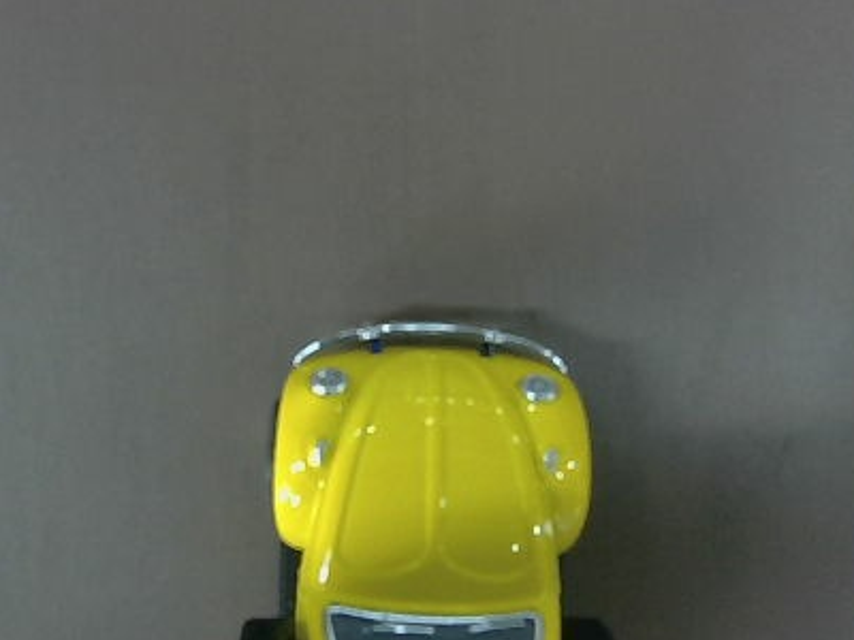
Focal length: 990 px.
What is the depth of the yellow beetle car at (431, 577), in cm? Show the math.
True span ≈ 3.6 cm
Endpoints: (297, 577), (558, 577)
Apparent span = 558 - 297 = 261 px
Depth = focal length * true span / apparent span = 990 * 3.6 / 261 = 13.7 cm
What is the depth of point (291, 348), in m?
0.166
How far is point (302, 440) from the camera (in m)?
0.145
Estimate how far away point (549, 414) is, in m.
0.143
